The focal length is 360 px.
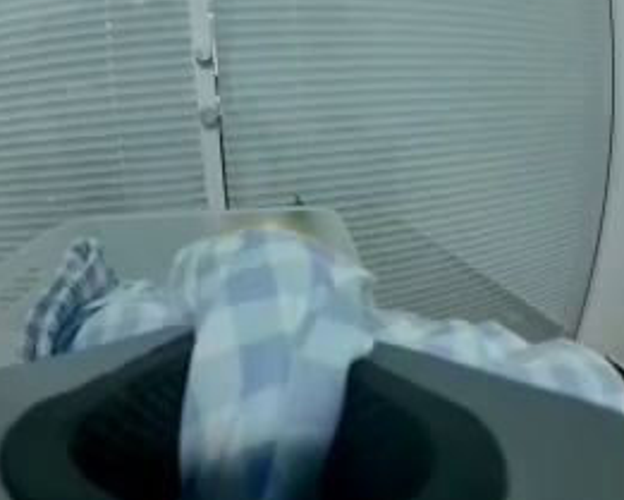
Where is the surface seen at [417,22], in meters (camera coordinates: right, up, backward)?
(0.227, 0.440, -0.621)

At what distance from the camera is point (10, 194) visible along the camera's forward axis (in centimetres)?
55.4

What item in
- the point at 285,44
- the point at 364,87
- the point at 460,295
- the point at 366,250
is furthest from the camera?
the point at 460,295

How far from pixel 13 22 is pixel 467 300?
1.186 metres

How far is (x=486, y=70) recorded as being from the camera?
70.4cm

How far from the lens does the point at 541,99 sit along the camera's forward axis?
776mm

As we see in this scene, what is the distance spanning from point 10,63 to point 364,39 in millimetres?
680

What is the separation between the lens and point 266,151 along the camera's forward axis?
0.644 m

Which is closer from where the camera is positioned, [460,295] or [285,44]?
[285,44]

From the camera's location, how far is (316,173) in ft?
2.260

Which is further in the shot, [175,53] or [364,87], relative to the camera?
[364,87]

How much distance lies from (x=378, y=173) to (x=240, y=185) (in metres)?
0.283

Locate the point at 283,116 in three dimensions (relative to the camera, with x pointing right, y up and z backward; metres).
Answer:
(-0.050, 0.243, -0.626)

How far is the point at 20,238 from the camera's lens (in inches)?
23.32

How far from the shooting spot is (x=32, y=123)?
51.3 cm

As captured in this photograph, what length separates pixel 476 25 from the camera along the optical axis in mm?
657

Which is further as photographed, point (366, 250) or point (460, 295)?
point (460, 295)

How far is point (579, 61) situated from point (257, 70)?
858 mm

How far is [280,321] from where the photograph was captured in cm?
11.1

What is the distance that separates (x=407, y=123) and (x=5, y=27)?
812 millimetres

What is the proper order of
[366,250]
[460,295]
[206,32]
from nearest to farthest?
[206,32] < [366,250] < [460,295]

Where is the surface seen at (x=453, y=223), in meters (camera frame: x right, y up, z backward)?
(0.326, 0.052, -0.829)

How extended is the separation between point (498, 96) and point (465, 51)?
13.9 centimetres
